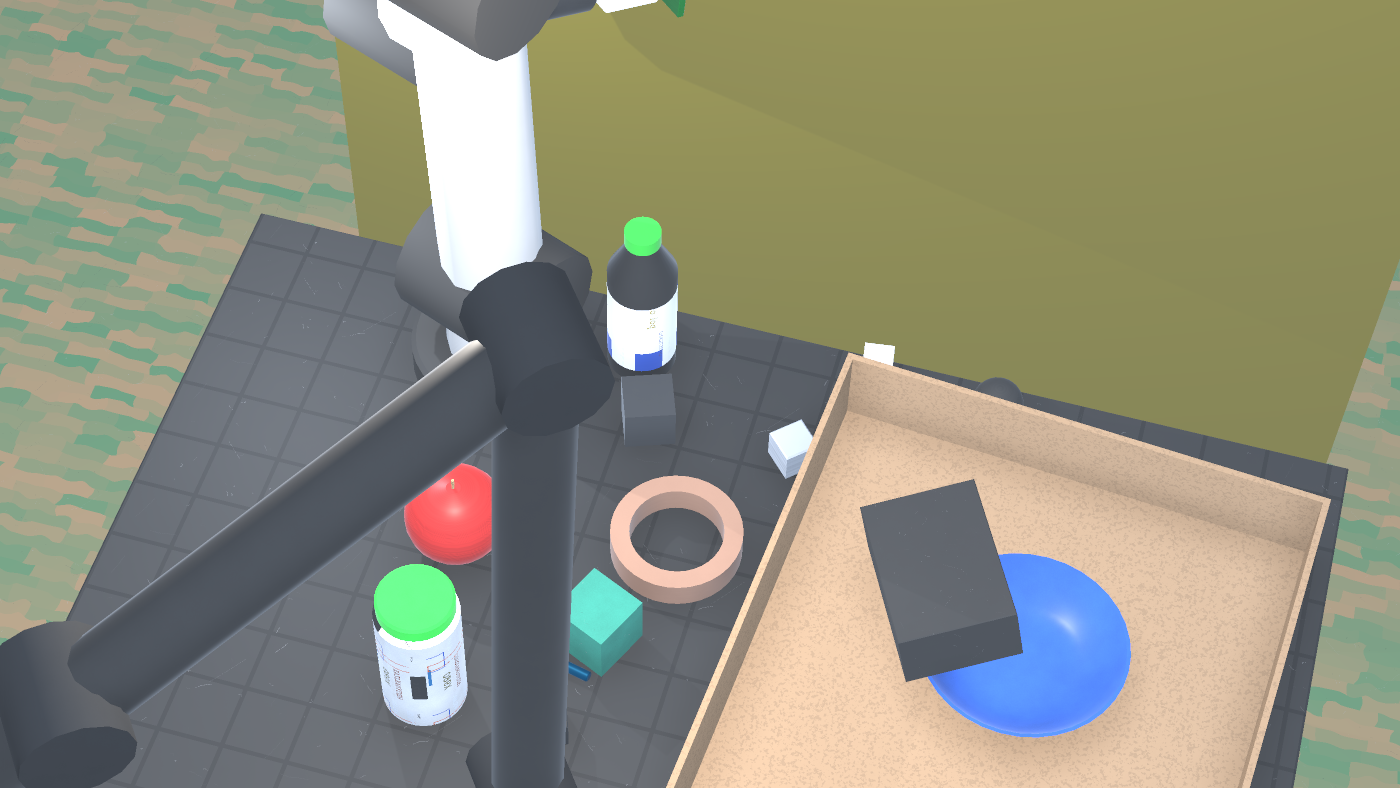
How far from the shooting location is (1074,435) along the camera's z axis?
88.92 inches

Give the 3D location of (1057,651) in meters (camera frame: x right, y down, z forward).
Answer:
(0.280, 0.202, 2.207)

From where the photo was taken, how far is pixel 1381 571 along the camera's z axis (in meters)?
3.038

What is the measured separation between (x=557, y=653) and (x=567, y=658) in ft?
0.088

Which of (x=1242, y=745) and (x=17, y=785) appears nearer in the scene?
(x=17, y=785)

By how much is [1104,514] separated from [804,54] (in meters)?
0.479

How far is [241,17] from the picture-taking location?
3474 mm

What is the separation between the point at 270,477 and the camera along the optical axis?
229.5cm

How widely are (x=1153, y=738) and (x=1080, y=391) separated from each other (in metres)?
0.595

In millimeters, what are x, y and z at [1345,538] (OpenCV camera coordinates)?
(702, 157, 3062)

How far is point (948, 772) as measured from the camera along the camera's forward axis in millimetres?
2147

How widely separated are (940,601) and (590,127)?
67.2 cm

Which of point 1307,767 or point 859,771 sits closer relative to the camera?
point 859,771

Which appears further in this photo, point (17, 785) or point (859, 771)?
point (859, 771)

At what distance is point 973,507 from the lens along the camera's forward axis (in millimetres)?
2181

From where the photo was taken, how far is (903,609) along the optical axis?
6.981 ft

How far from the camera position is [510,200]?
2139 mm

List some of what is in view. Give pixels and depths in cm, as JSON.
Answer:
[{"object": "cube", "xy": [789, 447], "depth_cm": 228.7}, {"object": "bottle", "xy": [642, 302], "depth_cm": 227.1}]
